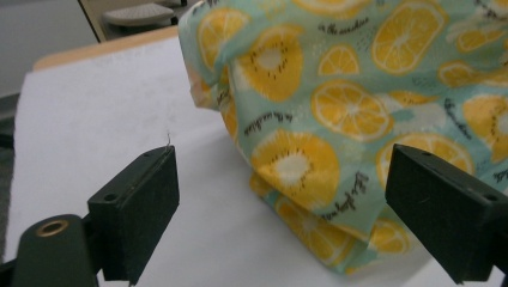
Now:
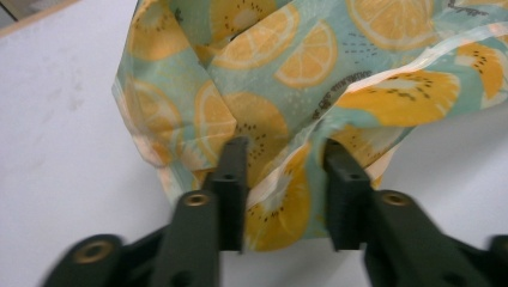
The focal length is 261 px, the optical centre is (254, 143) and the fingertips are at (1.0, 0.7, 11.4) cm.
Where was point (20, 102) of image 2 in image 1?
[119, 120]
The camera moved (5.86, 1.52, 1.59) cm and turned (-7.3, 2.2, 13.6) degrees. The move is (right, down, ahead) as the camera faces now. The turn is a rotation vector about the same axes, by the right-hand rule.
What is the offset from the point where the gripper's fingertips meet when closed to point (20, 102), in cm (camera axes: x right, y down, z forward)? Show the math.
Same point in image 1: (119, 120)
Lens distortion: small
With the camera's turn undone = (119, 120) rotated by (7.3, -2.2, -13.6) degrees = (99, 120)
Disparity in x = 99 - 20 = 79 px
Pixels from centre = 99 - 254 = -155 px
Depth = (focal length * move right - pixels from centre * move ahead) / disparity = (261 * 5.86 - (-155) * 1.59) / 79 = (1529.46 - (-246.45)) / 79 = 1775.91 / 79 = 22.5 cm
Right of the camera ~ -20.4 cm
Down from the camera ~ -3.6 cm
Offset = (right, down, depth) - fingertips = (-20.4, -3.6, 22.5) - (1.0, 0.7, 11.4) = (-21.4, -4.3, 11.1) cm
Between the fingers? no
